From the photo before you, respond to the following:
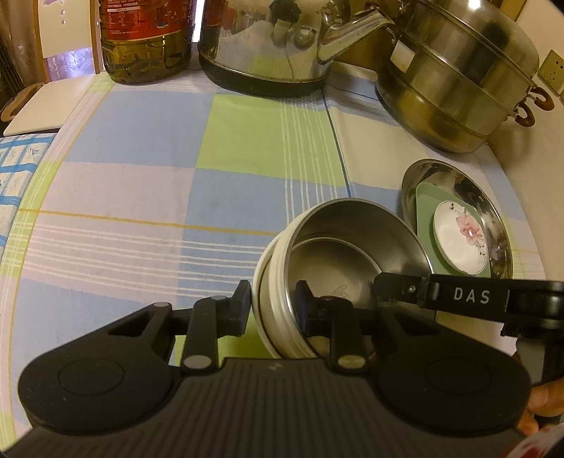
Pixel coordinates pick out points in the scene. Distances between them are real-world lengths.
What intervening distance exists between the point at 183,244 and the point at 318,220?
0.127 metres

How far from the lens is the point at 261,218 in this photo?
10.25 inches

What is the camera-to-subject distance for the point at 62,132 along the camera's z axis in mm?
258

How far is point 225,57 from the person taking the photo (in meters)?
0.317

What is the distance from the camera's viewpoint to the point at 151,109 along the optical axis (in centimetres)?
30.7

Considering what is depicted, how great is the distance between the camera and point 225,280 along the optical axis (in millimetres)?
221

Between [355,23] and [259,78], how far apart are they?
0.156 metres

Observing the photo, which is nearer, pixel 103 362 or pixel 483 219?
pixel 103 362

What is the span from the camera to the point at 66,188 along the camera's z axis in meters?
0.224

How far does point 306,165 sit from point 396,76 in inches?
9.46

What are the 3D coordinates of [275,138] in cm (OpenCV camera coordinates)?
(0.0, -10.9, 32.3)

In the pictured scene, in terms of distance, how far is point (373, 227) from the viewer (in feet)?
0.590

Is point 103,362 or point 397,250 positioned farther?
point 397,250

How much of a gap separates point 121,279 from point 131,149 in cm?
15.8

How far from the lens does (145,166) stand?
0.260m

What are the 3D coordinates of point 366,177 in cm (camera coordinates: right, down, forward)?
(11.5, -5.9, 31.8)

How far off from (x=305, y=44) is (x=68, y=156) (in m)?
0.343

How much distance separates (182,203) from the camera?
249mm

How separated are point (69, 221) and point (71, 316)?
9.8cm

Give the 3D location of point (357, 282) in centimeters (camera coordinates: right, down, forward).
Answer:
(6.3, 4.5, 19.3)

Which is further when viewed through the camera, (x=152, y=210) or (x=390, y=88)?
(x=390, y=88)

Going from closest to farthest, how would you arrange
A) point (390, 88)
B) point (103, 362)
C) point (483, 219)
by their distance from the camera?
point (103, 362) → point (483, 219) → point (390, 88)

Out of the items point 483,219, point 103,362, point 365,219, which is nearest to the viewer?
point 103,362
